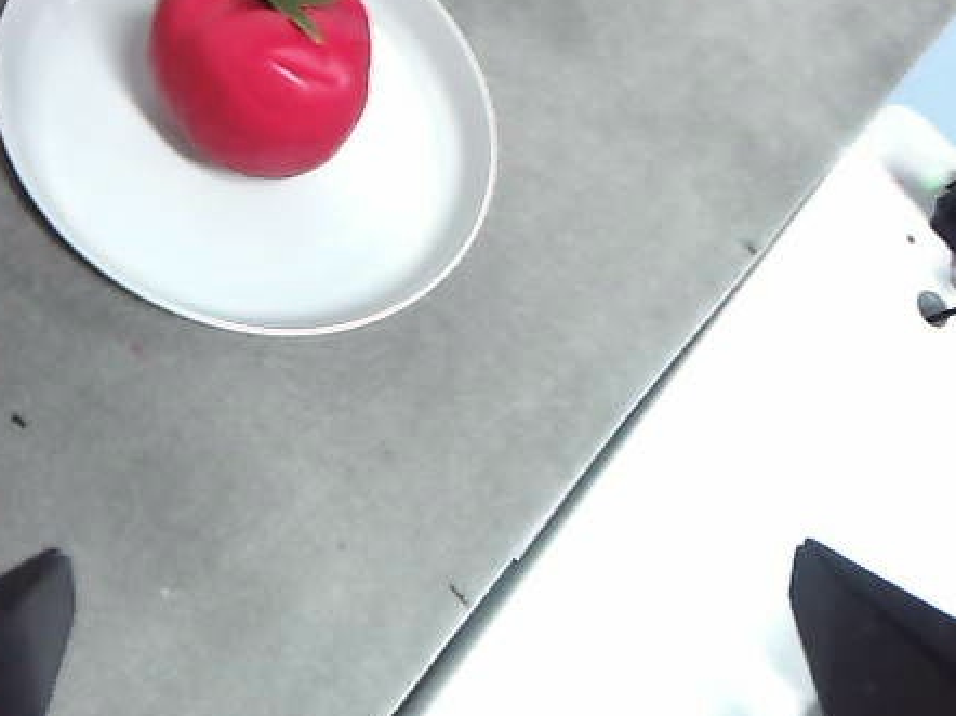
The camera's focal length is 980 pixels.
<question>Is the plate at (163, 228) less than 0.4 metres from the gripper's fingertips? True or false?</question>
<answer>true</answer>
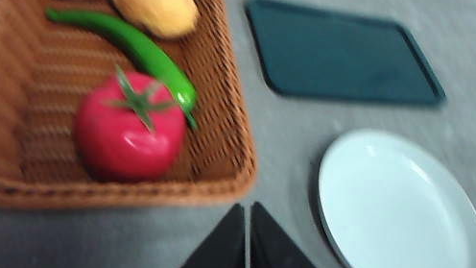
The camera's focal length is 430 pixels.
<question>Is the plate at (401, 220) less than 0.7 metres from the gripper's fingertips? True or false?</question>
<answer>true</answer>
